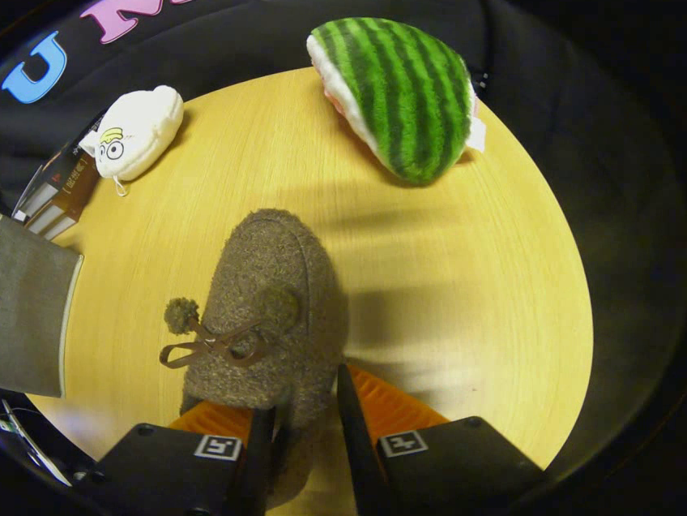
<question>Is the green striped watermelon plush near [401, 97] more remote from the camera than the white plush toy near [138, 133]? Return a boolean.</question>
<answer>false</answer>
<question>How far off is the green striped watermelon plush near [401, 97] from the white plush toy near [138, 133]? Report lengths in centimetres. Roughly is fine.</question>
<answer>34 cm</answer>
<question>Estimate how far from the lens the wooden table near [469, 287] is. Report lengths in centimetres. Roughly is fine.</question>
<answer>17 cm</answer>
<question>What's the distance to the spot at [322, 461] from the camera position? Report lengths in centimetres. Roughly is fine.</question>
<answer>13 cm</answer>
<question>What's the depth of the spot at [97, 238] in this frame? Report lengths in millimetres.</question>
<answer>275 mm</answer>
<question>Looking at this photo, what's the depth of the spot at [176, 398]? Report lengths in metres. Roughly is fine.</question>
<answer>0.17 m</answer>
